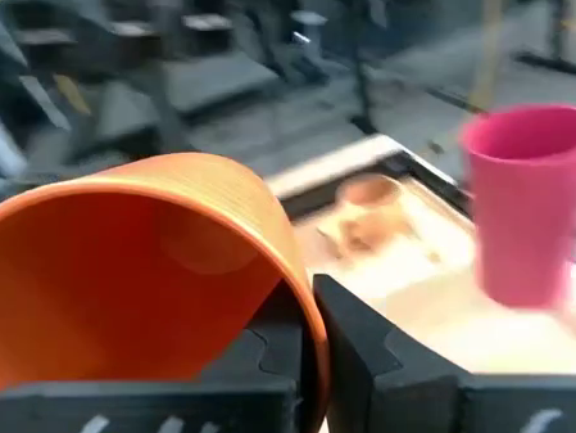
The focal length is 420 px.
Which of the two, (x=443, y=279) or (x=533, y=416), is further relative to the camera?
(x=443, y=279)

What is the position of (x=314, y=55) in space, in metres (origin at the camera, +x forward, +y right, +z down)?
(3.421, 0.216, -1.312)

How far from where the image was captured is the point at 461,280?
34.8cm

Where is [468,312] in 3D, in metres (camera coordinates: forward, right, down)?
(0.320, 0.137, 0.073)

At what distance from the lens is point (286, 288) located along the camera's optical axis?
0.094 meters

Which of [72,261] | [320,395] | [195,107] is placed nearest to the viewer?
[320,395]

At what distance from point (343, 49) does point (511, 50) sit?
4.539 ft

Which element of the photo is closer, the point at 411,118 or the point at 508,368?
the point at 508,368

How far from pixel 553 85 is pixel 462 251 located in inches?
111.66

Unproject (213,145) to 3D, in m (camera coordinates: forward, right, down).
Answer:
(3.421, -0.619, -0.583)

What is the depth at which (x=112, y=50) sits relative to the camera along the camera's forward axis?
0.342 m

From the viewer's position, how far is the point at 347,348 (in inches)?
2.79

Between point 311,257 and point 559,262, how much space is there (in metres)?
0.399

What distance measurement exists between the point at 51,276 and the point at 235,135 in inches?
135.92

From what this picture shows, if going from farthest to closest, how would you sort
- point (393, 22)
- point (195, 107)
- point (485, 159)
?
point (393, 22) > point (195, 107) > point (485, 159)

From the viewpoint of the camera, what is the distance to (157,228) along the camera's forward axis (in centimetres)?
16.5

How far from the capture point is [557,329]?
289 mm

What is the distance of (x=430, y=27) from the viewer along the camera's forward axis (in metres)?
3.685

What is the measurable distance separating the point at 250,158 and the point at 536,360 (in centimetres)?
286.4

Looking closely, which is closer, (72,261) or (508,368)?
(72,261)

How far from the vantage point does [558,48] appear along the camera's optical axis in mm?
2946

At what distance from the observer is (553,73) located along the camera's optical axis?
2.941 meters

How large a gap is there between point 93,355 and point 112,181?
0.077m
